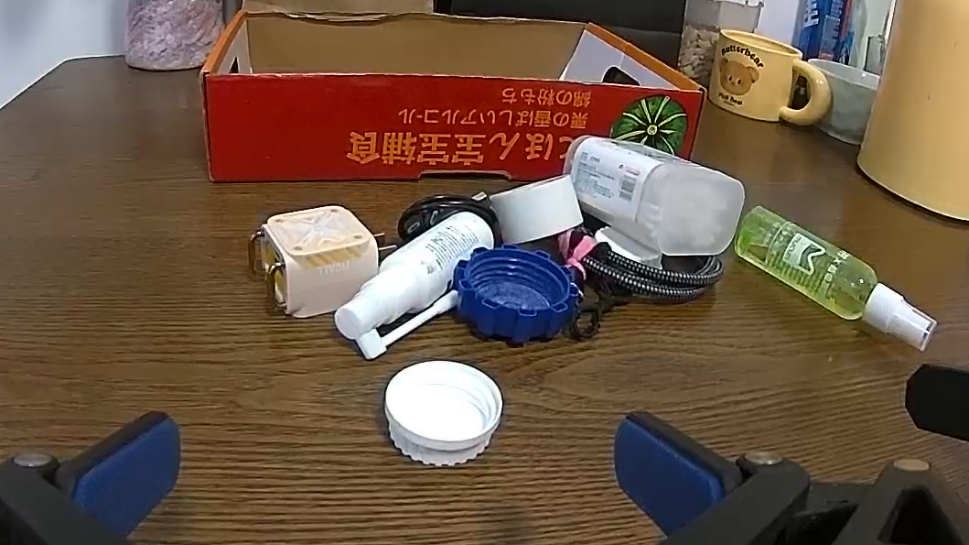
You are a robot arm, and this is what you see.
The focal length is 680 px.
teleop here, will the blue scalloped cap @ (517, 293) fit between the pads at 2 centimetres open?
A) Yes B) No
B
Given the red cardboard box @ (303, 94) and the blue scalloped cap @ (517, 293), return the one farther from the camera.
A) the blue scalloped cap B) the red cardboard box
B
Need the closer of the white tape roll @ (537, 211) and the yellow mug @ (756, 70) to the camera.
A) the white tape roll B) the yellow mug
A
